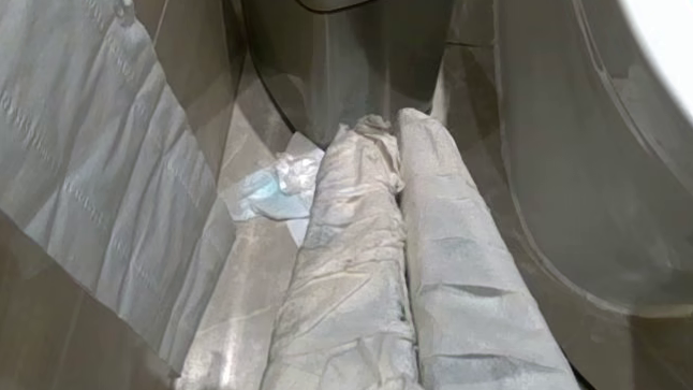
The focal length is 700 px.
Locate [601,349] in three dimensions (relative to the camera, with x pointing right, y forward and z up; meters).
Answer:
(0.262, 0.728, -0.159)

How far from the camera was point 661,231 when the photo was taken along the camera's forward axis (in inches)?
19.44

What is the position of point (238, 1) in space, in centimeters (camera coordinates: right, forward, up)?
(-12.9, 81.9, 23.0)

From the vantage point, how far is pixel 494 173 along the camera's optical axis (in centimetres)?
82.0

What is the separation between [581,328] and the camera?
73.8cm

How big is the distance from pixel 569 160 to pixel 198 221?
346 mm

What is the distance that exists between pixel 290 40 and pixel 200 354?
13.26 inches

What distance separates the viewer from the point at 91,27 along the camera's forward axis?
0.786ft

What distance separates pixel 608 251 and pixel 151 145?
1.553 ft

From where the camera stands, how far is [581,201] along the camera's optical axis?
618mm

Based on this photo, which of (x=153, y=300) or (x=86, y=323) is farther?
(x=86, y=323)

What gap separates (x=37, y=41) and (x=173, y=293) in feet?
0.630

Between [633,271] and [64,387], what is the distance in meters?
0.481

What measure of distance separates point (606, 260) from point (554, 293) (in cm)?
10.4

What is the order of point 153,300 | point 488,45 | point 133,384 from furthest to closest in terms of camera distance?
point 488,45
point 133,384
point 153,300

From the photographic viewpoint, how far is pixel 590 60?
0.458 metres

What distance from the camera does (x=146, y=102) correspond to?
11.42 inches

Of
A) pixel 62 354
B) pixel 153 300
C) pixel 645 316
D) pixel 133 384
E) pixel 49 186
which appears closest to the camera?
pixel 49 186

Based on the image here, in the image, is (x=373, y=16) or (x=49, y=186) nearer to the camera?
(x=49, y=186)

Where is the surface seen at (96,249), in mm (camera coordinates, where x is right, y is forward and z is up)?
(-100, 275, -22)

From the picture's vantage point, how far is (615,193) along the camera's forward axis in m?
0.534

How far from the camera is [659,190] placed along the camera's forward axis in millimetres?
443
